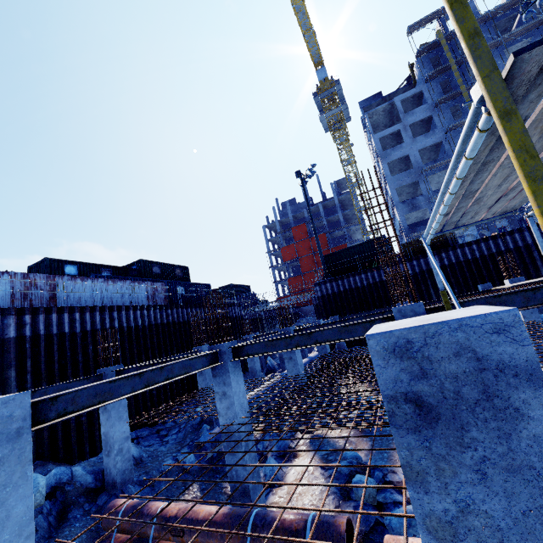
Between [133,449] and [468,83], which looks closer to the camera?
[133,449]

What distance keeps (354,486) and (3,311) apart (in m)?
14.3

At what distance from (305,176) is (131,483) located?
2549 centimetres

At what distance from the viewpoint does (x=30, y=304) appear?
1391 centimetres

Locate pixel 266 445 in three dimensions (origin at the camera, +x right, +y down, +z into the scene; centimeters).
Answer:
(-19, 713, 1111)

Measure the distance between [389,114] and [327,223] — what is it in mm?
30624

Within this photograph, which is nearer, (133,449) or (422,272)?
(133,449)

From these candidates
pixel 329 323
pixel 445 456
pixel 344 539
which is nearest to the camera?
pixel 445 456

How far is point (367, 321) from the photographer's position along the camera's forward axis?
626 centimetres

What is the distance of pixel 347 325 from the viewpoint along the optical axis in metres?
6.45

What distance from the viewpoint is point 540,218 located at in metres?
1.25

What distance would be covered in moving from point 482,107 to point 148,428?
59.0 feet

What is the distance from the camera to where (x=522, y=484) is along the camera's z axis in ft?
3.40

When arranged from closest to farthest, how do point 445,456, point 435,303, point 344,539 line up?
point 445,456 < point 344,539 < point 435,303

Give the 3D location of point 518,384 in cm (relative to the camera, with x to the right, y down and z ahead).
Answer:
(97, 45, 107)

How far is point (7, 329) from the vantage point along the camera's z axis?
433 inches

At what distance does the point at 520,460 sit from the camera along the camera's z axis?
41.1 inches

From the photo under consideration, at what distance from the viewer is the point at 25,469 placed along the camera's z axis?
3.32 meters

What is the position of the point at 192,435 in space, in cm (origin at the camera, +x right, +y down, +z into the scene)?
(-375, 776, 1283)

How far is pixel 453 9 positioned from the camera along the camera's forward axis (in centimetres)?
147

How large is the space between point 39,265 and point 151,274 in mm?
7798

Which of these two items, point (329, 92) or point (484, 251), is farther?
point (329, 92)

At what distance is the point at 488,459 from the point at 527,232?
79.9ft
